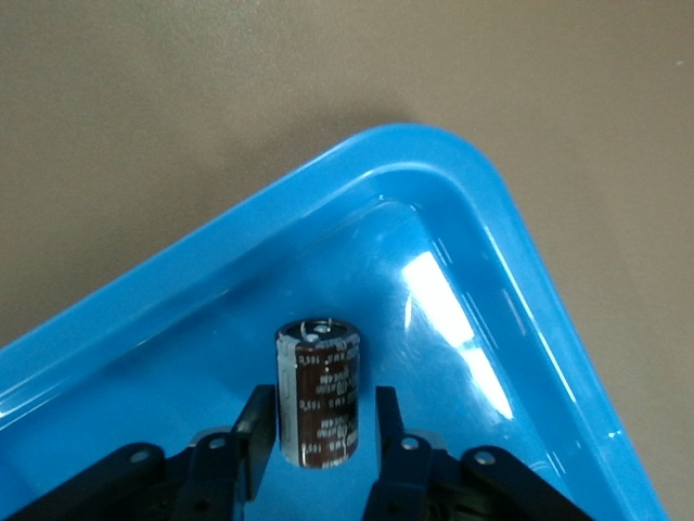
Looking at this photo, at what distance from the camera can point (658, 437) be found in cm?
18.9

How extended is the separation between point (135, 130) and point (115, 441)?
0.400 ft

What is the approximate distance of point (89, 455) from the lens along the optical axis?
16.9 cm

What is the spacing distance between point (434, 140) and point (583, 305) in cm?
10.2

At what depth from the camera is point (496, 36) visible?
151 mm

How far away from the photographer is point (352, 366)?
0.493ft

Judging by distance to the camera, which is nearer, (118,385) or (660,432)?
(118,385)

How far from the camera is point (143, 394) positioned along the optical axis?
16.6cm

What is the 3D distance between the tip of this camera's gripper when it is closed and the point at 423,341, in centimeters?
5.1

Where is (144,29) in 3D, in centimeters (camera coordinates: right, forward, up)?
(-7.1, 14.4, 8.1)

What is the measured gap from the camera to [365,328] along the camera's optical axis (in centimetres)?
16.7

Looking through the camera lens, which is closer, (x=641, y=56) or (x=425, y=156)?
(x=425, y=156)

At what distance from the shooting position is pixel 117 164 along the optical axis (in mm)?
152

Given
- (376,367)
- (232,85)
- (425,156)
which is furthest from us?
(376,367)

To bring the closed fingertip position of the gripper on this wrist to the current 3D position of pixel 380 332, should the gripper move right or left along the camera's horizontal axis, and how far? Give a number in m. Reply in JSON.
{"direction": "right", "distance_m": 0.022}

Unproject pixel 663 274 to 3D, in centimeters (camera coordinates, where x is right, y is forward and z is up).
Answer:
(13.0, 17.3, -0.4)

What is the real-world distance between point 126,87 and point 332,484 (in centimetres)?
17.6

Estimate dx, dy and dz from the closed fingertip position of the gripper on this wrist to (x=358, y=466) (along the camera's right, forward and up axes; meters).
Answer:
(0.014, 0.015, -0.024)

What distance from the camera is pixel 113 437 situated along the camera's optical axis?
0.551ft

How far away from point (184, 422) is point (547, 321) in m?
0.143

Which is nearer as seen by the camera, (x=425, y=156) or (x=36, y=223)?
(x=425, y=156)

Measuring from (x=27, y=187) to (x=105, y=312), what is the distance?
2.49 inches

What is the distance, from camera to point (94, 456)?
16.9 cm

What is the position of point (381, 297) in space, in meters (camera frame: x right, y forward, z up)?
(0.012, 0.165, -0.013)

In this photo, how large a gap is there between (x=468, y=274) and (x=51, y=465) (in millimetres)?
183

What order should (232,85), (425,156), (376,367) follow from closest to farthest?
(425,156) → (232,85) → (376,367)

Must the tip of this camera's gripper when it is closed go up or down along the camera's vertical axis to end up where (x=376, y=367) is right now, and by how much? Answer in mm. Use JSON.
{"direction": "up", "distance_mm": 21}
